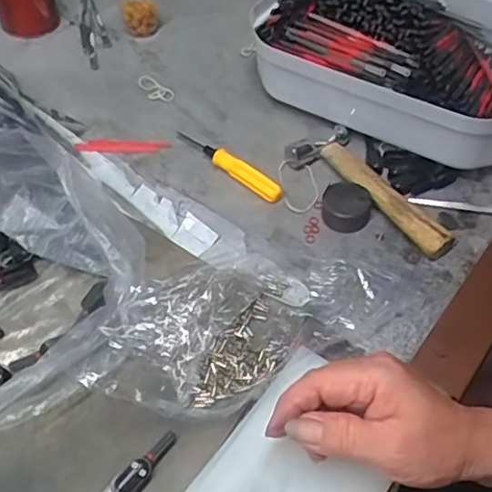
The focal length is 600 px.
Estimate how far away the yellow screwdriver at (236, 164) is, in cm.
51.4
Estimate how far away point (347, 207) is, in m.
0.468
